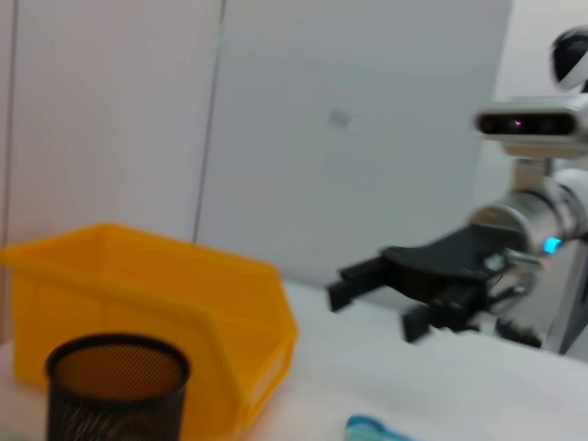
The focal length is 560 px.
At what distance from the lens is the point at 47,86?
0.518 metres

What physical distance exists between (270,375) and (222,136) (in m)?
0.483

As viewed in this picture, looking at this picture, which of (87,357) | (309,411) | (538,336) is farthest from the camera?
(538,336)

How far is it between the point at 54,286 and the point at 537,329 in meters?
2.113

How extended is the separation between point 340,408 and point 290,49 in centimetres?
52.1

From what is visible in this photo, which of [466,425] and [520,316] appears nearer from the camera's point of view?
[466,425]

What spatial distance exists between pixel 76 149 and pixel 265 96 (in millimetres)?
337

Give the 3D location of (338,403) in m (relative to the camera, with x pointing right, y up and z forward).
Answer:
(0.047, -0.170, 0.527)

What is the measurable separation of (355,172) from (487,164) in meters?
1.590

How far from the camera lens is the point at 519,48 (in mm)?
2110

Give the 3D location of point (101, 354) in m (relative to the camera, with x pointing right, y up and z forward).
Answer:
(-0.121, -0.085, 0.366)

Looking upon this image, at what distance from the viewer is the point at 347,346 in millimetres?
652

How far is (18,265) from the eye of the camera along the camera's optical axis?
0.431 meters

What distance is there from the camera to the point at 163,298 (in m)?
0.397

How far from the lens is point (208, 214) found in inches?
34.96

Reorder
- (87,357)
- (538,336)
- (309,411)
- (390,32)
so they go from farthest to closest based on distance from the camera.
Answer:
(538,336) → (390,32) → (309,411) → (87,357)

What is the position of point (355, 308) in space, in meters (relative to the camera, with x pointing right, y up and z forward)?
(0.094, -0.119, 0.781)

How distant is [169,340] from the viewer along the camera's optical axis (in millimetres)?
410

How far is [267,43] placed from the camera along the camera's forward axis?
82.4 cm

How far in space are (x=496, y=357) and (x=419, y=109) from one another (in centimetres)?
34.7

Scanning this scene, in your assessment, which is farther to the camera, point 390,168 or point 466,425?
point 390,168

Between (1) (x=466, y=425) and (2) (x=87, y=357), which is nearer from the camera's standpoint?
(2) (x=87, y=357)

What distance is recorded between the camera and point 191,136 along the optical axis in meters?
0.827
